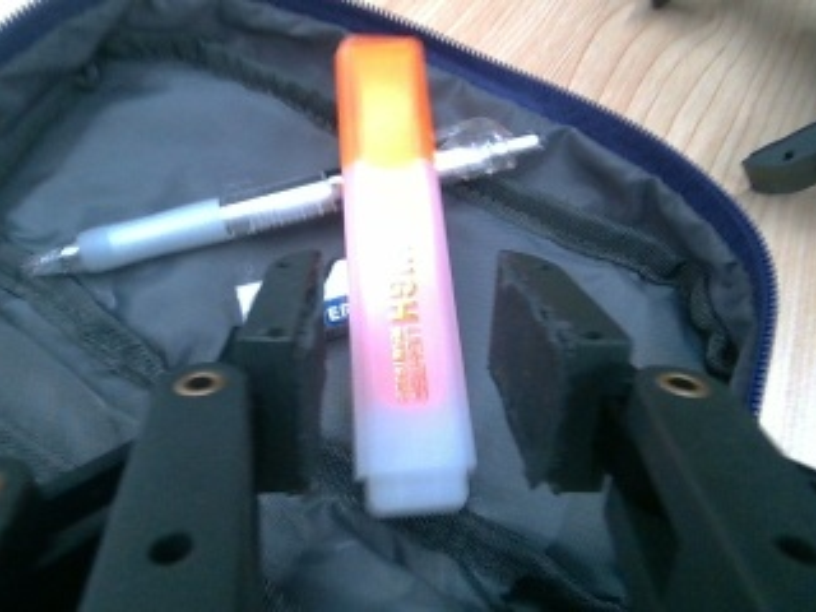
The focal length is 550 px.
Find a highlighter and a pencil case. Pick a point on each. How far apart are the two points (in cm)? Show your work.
Highlighter: pixel (414, 450), depth ≈ 10.0 cm
Pencil case: pixel (126, 108), depth ≈ 16.8 cm
Difference across the image ≈ 12.0 cm
Depth difference = 16.8 − 10.0 = 6.8 cm
Total distance = √(difference across the image² + depth difference²) = √(12.0² + 6.8²) = 13.8 cm
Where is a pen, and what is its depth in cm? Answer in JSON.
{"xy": [478, 151], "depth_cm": 16.2}
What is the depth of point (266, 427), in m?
0.08
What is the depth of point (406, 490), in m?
0.10
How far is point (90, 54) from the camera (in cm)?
16.2
